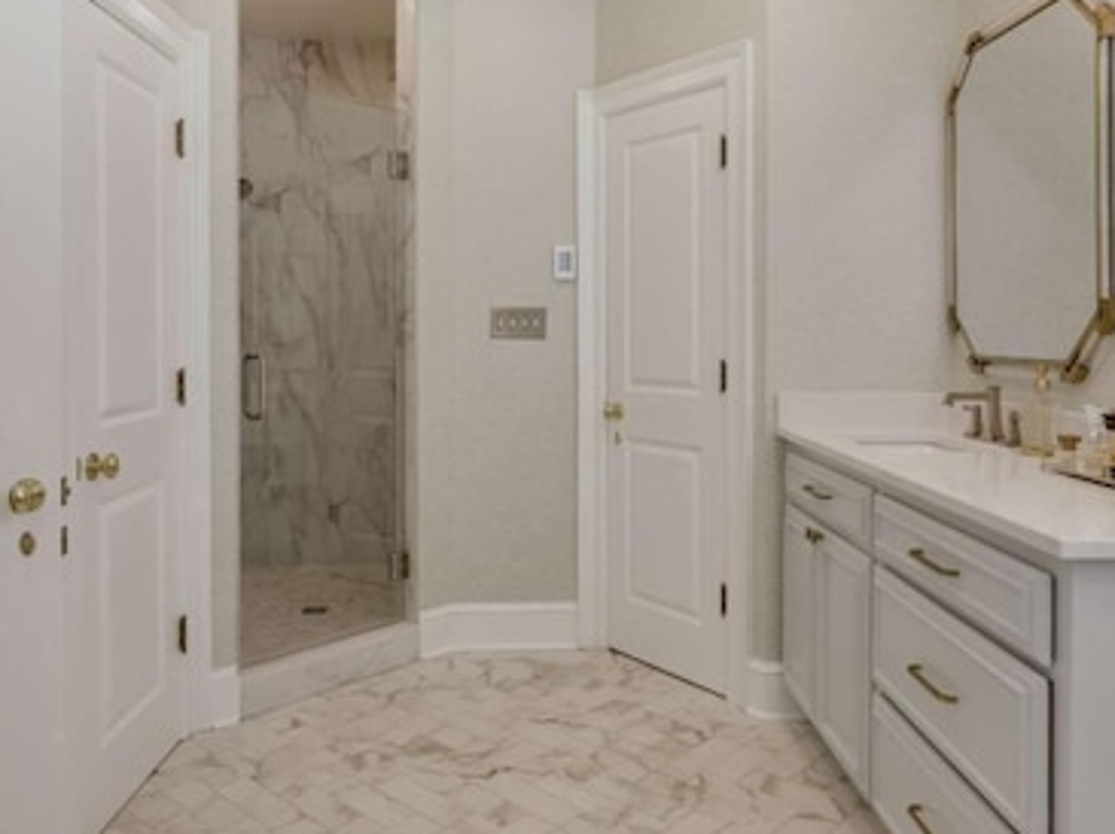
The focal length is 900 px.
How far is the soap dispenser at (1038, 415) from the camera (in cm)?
233.8
